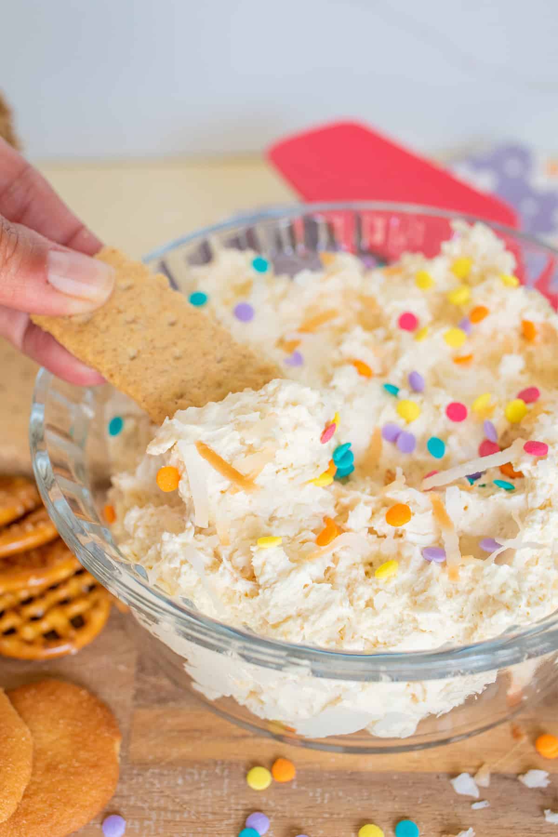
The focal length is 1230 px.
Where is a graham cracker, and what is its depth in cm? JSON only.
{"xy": [158, 344], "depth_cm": 29.0}
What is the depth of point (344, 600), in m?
0.26
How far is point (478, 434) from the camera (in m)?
0.29
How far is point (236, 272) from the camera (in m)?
0.33
